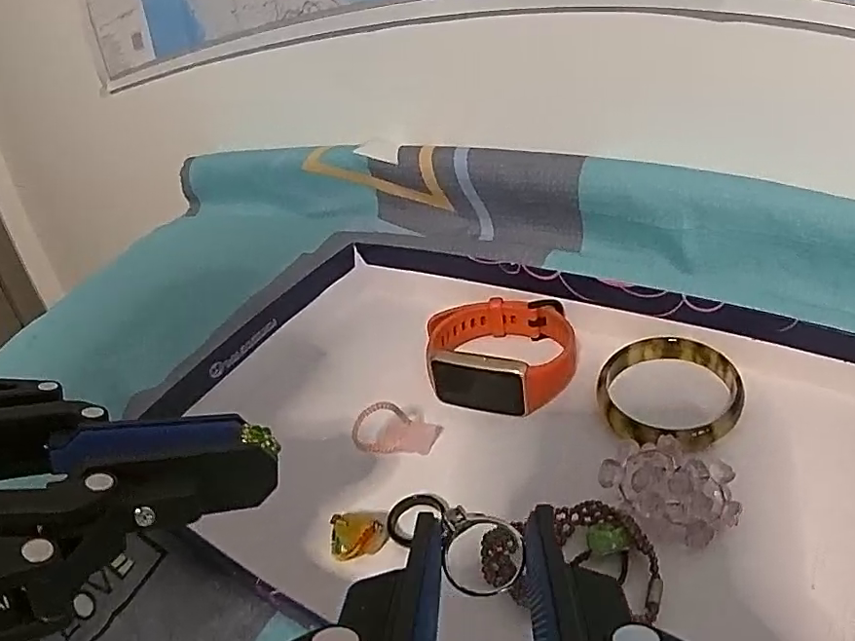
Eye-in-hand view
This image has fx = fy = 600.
Input: which direction does the yellow pendant at [354, 533] need to be dragged to reach the orange smartwatch at [511, 388], right or left?
Output: right
Input: Going by the picture alone, is the yellow pendant at [354, 533] up or down from the orange smartwatch at [511, 388]? One word.
Output: down
Input: Is the orange smartwatch at [511, 388] under 3.3 cm wide? Answer yes or no.
Output: no
